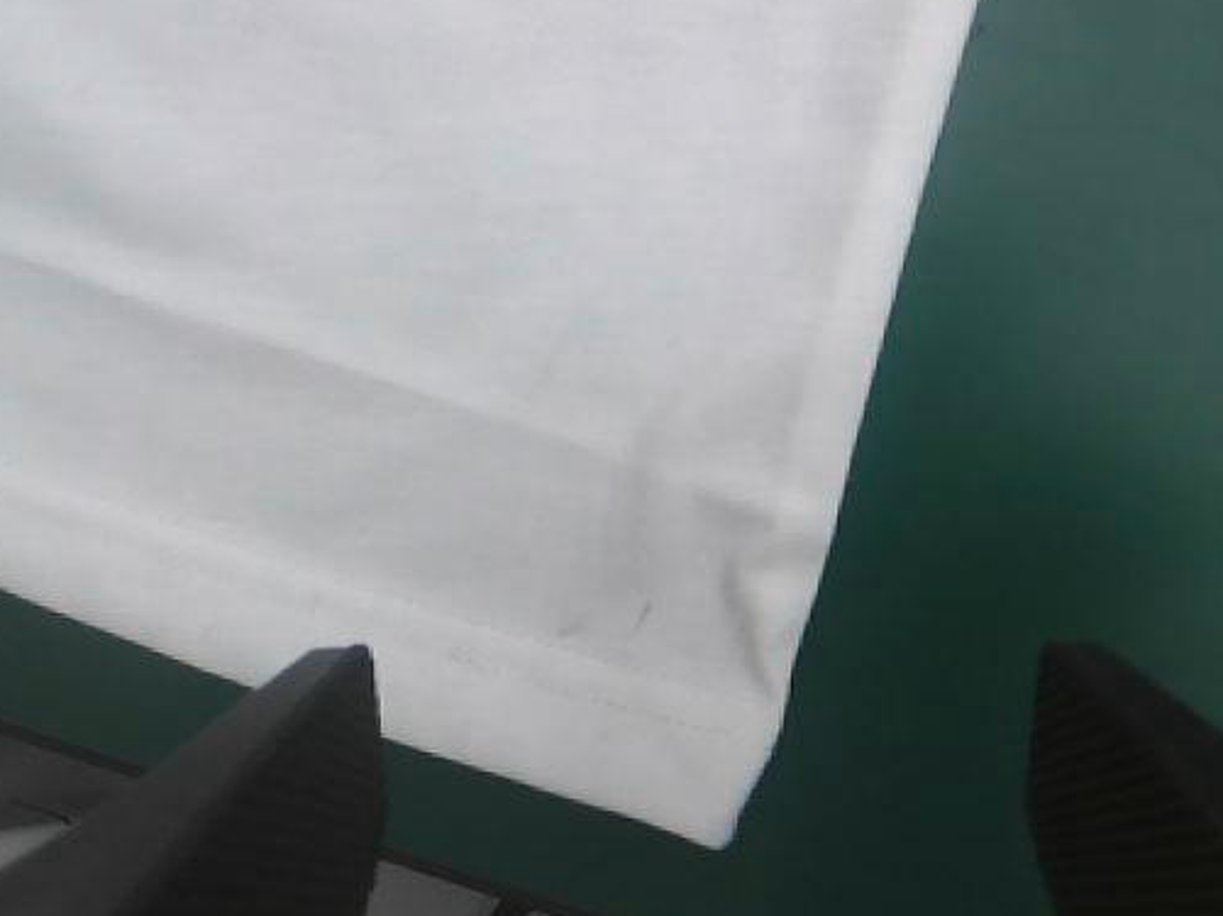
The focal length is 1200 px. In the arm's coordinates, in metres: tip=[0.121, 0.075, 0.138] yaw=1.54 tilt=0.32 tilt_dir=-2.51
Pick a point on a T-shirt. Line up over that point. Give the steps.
T-shirt: pixel (401, 257)
Where the gripper would land: (774, 581)
Offset right in the picture ≈ -0.060 m
Offset up in the picture ≈ 0.048 m
Picture right, in the arm's axes = (cos(yaw), sin(yaw)) = (cos(1.54), sin(1.54)) = (0.031, 1.000)
Picture up, in the arm's axes = (-sin(yaw), cos(yaw)) = (-1.000, 0.031)
Move = offset right × picture right + offset up × picture up = -0.060 × (0.031, 1.000) + 0.048 × (-1.000, 0.031) = (-0.050, -0.059) m
Target = tip + move = (0.121, 0.075) + (-0.050, -0.059) = (0.071, 0.016) m
Length of the move = √((-0.050)² + (-0.059)²) = 0.077 m
Lined up to begin with (within 0.02 m)? 0.077 ≥ 0.02, so no
